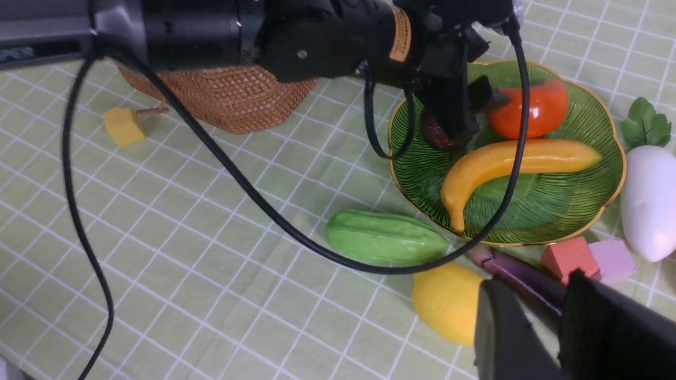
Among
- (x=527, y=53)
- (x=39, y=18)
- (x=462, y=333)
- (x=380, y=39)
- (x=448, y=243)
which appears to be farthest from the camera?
(x=527, y=53)

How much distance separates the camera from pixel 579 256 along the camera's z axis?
459mm

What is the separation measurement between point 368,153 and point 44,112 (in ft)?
1.496

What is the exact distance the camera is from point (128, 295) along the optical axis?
51.5 centimetres

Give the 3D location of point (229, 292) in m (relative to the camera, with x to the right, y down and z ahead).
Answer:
(-0.125, 0.100, 0.506)

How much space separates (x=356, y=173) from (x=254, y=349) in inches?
8.83

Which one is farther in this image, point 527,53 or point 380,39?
point 527,53

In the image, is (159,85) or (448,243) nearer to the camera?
(159,85)

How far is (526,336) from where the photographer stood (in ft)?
0.284

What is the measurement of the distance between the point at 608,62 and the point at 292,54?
0.486 meters

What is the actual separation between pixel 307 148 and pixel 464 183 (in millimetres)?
201

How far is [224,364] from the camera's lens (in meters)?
0.470

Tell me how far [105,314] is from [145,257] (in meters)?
0.070

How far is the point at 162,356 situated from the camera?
479 mm

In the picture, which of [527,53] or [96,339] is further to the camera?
[527,53]

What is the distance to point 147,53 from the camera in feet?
0.913

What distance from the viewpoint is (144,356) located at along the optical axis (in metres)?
0.481

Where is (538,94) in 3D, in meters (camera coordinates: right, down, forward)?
(0.191, -0.104, 0.483)

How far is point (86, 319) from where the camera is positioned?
50.5 centimetres

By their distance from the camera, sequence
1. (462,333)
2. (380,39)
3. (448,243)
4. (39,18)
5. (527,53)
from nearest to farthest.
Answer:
1. (39,18)
2. (380,39)
3. (462,333)
4. (448,243)
5. (527,53)

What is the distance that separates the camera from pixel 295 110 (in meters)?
0.622

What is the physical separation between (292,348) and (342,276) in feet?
0.287

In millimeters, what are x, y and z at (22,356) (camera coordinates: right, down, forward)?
(-335, 163, 492)
